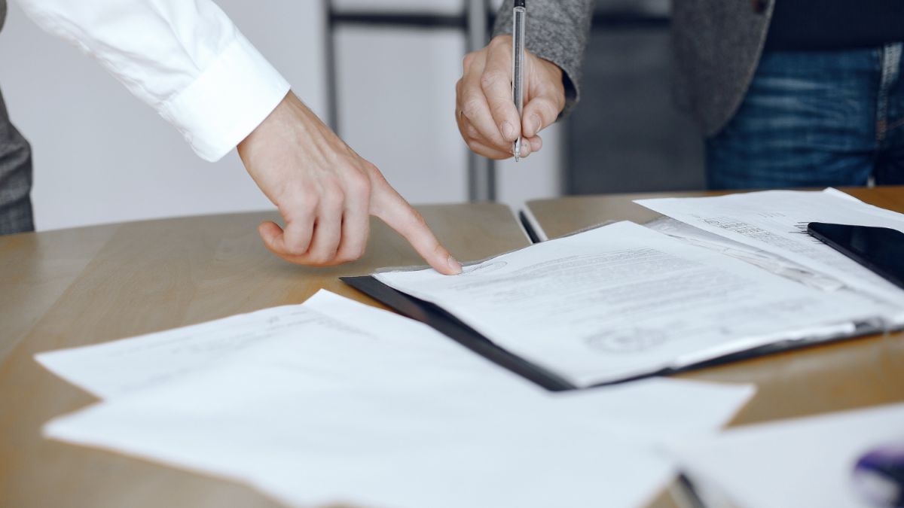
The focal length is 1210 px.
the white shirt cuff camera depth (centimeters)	98
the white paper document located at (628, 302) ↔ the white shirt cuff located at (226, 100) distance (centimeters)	37
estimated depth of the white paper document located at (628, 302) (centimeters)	85
